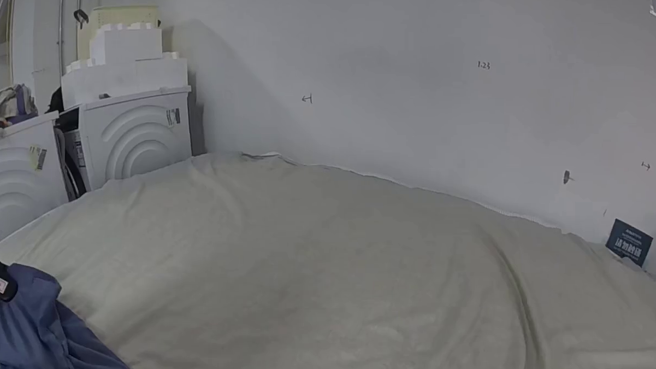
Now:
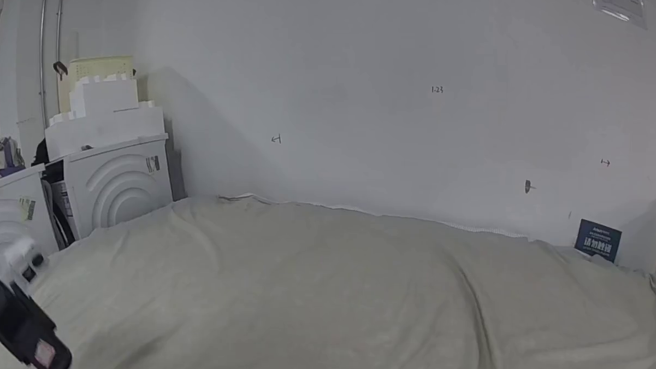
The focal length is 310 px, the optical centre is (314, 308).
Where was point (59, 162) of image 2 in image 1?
[74, 110]
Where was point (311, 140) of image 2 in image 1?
[345, 103]
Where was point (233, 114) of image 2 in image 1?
[262, 70]
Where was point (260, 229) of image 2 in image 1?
[288, 190]
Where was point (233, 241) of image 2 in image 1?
[259, 200]
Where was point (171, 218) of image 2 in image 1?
[190, 173]
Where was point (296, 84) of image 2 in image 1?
[333, 44]
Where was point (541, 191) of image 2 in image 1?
[577, 184]
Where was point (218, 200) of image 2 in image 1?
[241, 158]
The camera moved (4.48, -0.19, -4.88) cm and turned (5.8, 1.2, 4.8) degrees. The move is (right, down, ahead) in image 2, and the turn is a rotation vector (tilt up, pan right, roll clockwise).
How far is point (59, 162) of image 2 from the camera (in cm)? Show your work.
In image 1: (74, 110)
Lens distortion: too large to triangulate
Estimated depth ~ 87.9 cm
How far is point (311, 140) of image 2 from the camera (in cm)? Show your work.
In image 1: (345, 103)
Lens distortion: too large to triangulate
Estimated depth ~ 112.0 cm
